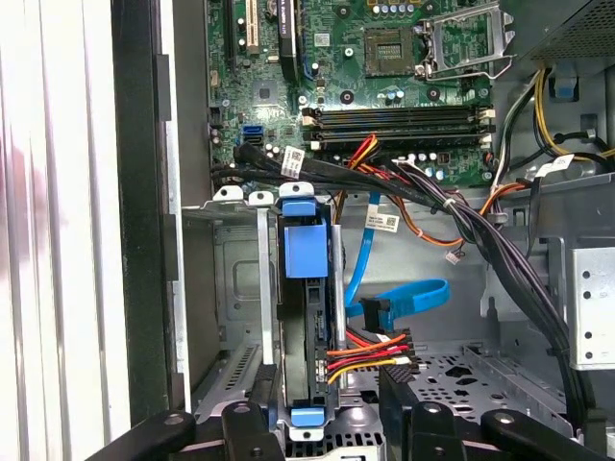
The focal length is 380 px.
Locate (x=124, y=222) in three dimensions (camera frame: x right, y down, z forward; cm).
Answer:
(-8.3, -0.6, 17.5)

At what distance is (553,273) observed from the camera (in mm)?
259

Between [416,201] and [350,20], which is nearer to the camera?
[416,201]

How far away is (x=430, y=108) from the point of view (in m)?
0.322

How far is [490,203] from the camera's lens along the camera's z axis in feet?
1.007

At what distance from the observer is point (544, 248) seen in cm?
26.5

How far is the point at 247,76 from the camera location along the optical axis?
0.330 metres

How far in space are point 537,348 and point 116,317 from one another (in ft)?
1.162

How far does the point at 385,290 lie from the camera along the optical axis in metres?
0.347

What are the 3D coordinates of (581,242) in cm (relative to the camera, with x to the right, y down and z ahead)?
(16.5, 0.5, 22.5)

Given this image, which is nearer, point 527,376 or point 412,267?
point 527,376

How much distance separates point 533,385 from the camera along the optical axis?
0.861 ft

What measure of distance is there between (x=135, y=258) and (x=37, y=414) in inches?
11.63

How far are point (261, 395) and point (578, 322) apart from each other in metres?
0.162

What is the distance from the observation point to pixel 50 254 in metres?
0.352

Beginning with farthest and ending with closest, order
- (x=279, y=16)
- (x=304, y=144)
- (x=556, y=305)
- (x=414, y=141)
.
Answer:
(x=304, y=144) → (x=414, y=141) → (x=279, y=16) → (x=556, y=305)

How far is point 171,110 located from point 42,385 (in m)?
0.322

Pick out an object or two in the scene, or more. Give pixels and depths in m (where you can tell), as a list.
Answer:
- disk (309, 317): 0.196 m
- dark plug (371, 309): 0.211 m
- blue wire (404, 298)
